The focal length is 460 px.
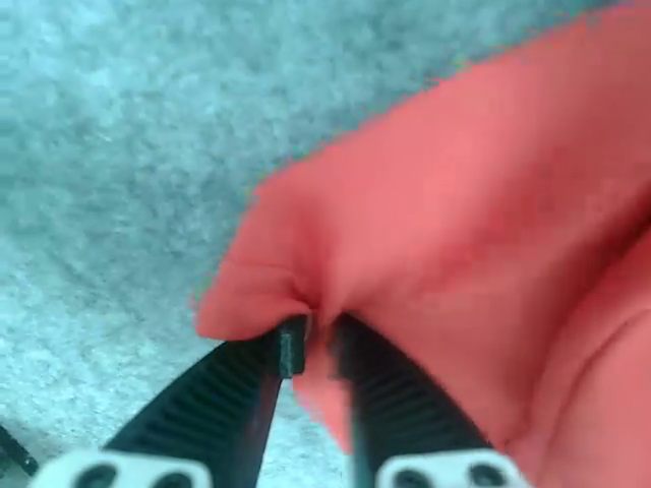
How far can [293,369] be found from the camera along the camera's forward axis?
119 millimetres

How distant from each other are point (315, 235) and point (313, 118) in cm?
2.7

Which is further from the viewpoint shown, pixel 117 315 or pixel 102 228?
pixel 117 315

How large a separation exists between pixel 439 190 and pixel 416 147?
0.01 meters

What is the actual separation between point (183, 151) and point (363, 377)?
0.06 meters

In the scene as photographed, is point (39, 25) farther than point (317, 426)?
No

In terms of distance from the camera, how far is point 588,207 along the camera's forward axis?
0.292 feet

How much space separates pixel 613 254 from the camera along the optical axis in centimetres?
9.5

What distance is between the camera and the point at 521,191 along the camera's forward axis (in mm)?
89

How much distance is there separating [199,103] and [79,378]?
0.382ft

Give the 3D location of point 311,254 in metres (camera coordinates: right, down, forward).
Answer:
(-0.006, 0.002, 0.107)

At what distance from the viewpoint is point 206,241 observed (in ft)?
0.37

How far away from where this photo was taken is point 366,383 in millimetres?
98

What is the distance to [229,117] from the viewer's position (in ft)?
0.30

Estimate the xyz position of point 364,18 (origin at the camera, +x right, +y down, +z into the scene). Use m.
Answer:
(0.005, -0.038, 0.076)

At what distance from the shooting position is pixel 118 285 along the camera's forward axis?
0.12 m

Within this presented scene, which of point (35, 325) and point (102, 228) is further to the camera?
point (35, 325)

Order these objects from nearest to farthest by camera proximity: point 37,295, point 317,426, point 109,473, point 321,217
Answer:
point 109,473, point 321,217, point 37,295, point 317,426

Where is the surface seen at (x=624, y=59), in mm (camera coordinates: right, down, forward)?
(47, -30, 75)

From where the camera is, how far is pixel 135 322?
13.4 cm

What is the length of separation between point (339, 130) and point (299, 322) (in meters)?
0.05

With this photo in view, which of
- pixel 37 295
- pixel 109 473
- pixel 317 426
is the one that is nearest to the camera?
pixel 109 473
